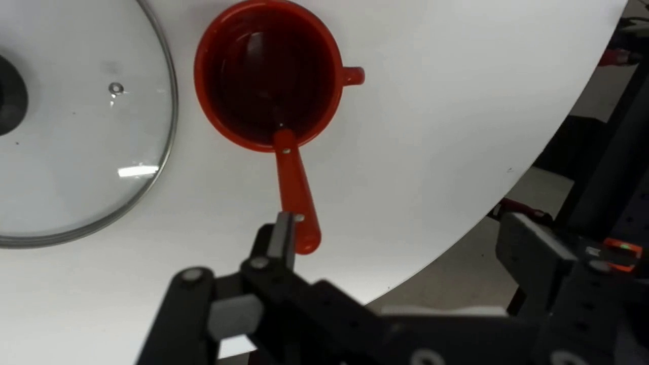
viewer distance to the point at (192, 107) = 30.2 cm
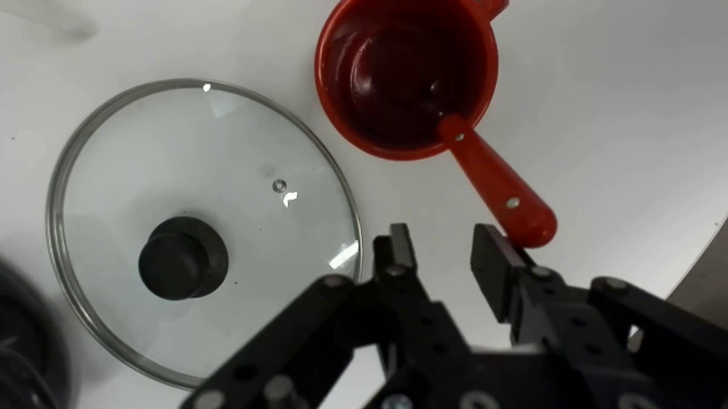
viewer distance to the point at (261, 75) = 29.9 cm
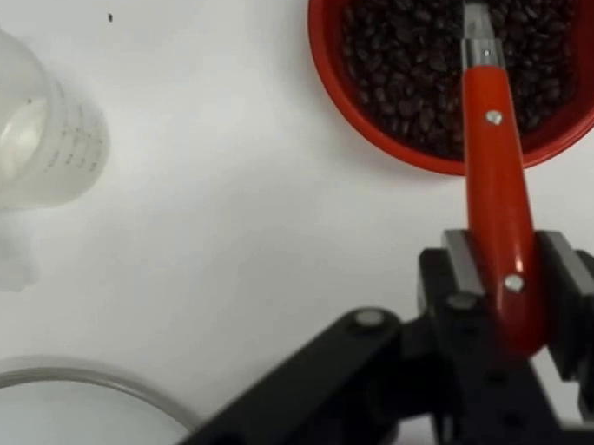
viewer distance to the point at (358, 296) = 36.0 cm
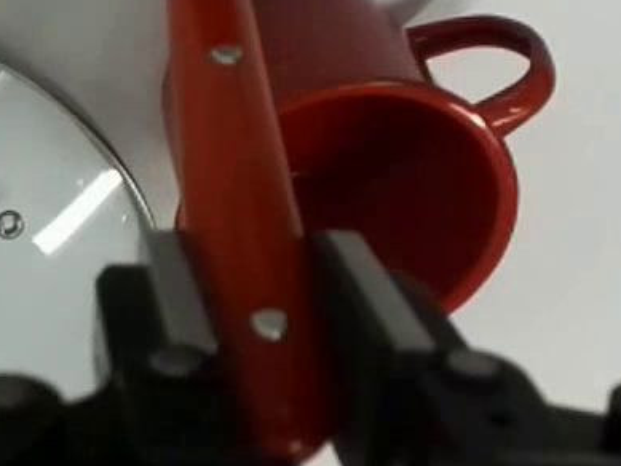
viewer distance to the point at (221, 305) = 15.6 cm
